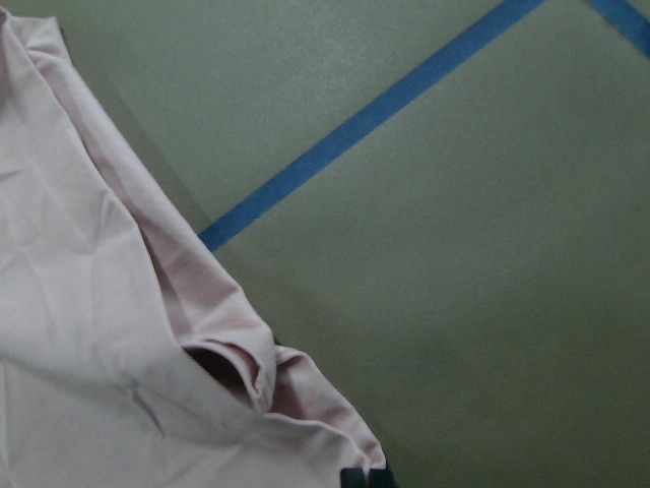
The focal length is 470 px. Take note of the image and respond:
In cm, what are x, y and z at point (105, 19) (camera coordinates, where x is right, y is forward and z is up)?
(-10.4, 22.1, 10.5)

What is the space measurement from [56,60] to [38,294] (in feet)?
0.36

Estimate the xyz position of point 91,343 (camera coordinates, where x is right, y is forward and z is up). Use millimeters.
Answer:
(-90, 181, -39)

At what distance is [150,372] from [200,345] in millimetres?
22

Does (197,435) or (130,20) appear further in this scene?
(130,20)

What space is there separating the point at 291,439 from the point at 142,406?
0.06 meters

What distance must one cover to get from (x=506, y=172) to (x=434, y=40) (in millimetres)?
61

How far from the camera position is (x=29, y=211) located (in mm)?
204

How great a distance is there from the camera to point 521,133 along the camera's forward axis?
0.17 metres

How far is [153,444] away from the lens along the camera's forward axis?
0.574 ft

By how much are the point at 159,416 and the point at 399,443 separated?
0.09 m

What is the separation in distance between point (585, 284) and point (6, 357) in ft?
0.73

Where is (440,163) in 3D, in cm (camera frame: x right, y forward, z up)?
(4.3, 17.6, 3.0)

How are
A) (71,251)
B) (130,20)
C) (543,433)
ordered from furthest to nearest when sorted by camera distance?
(130,20)
(71,251)
(543,433)

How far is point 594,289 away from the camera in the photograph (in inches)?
6.18

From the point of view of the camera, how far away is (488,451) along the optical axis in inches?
6.08

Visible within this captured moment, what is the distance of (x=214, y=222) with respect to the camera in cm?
18.9

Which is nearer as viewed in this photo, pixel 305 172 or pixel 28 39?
pixel 305 172

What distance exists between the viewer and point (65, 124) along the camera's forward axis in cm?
20.9

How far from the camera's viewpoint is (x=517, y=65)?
0.580 feet

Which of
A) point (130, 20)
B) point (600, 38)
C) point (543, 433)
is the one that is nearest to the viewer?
point (543, 433)

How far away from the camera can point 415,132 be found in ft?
0.59

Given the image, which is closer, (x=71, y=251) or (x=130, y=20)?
(x=71, y=251)
